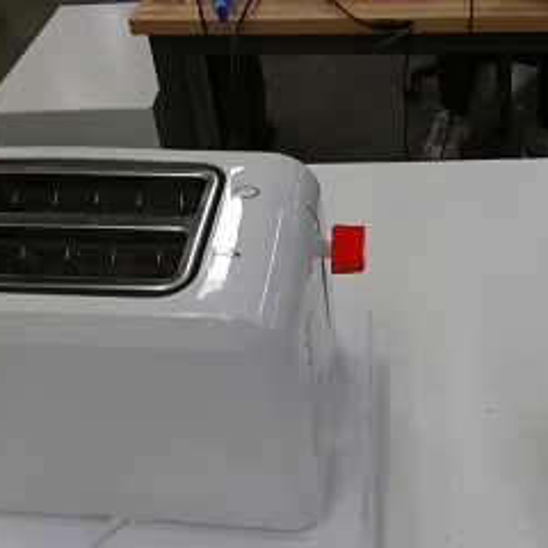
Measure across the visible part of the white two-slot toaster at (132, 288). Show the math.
Real size ≈ 22.6 cm
Edges: (127, 520), (136, 152)
Apparent size = √((136 - 127)² + (520 - 152)²) = 368 px
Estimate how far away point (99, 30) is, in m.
1.765
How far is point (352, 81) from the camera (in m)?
2.465
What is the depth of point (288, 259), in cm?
34.9
